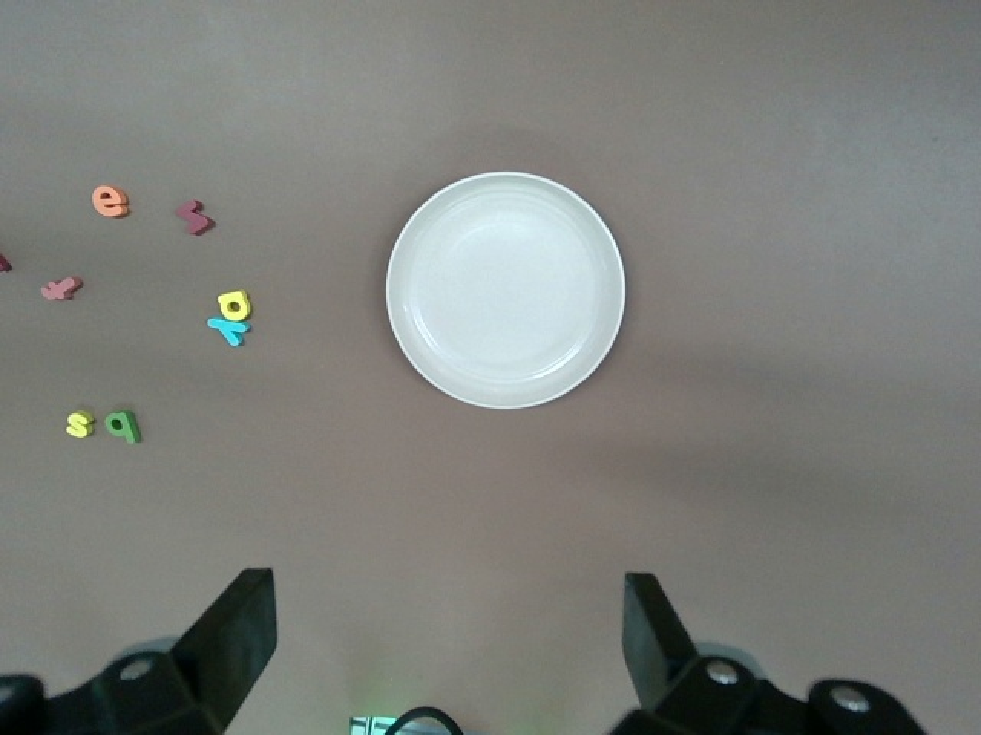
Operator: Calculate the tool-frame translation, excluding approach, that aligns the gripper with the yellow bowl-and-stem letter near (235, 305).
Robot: Left: 8.6 inches / up: 2.9 inches
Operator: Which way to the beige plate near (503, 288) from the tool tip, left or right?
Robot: Right
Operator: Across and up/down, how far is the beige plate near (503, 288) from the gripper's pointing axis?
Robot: Right: 0.9 inches / up: 3.5 inches
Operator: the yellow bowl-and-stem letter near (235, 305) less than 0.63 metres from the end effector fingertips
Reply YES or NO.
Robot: YES
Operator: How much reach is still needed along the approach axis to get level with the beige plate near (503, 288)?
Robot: 14.2 inches
